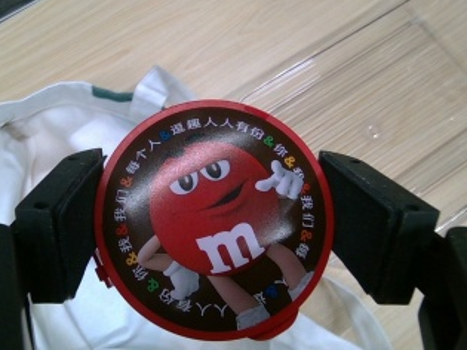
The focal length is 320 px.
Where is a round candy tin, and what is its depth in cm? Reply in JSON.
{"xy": [212, 212], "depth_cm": 7.5}
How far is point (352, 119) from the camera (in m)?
0.324
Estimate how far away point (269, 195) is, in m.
0.076
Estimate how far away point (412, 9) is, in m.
0.352
